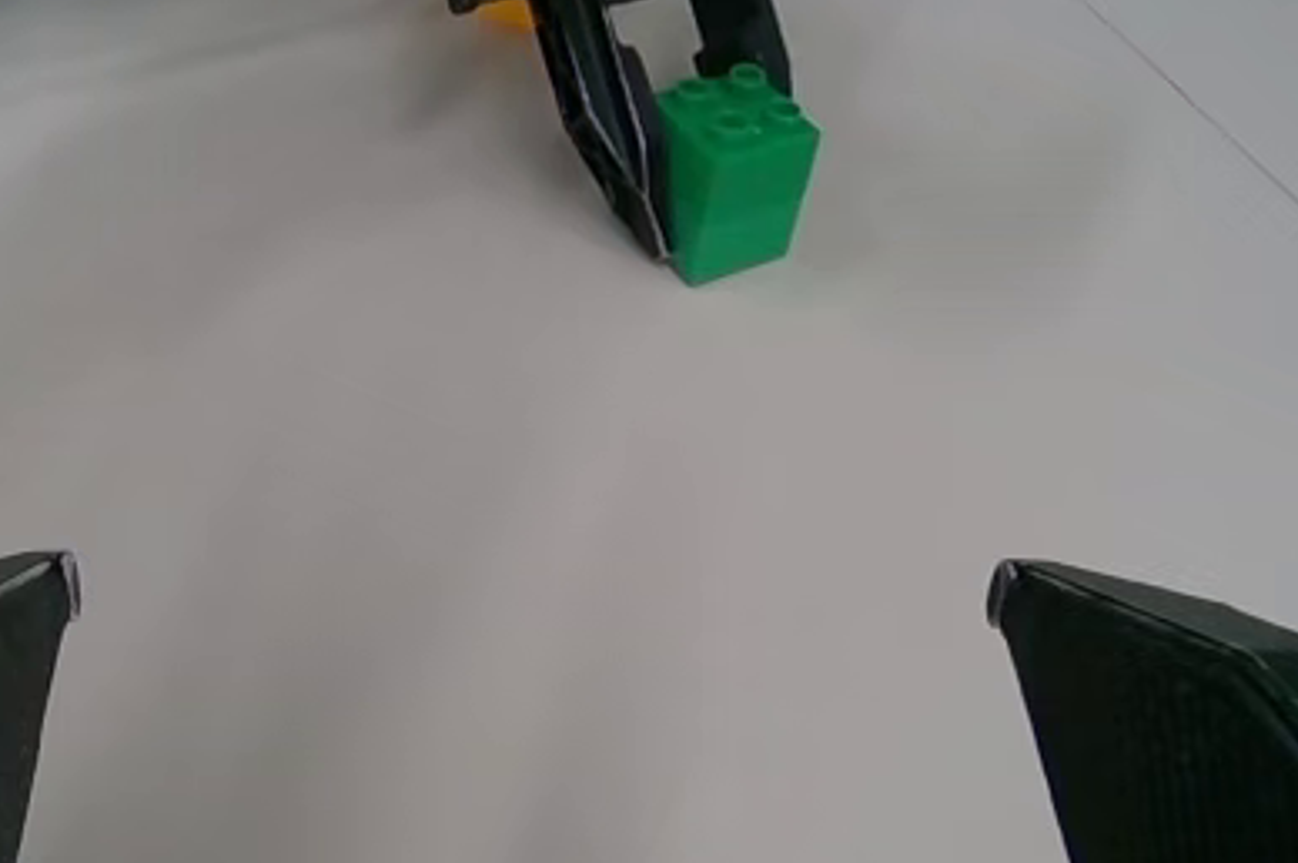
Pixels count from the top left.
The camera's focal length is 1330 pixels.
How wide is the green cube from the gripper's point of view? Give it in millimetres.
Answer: 33 millimeters
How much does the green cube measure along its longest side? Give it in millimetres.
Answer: 47 millimeters
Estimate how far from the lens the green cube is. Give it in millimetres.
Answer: 302 millimeters
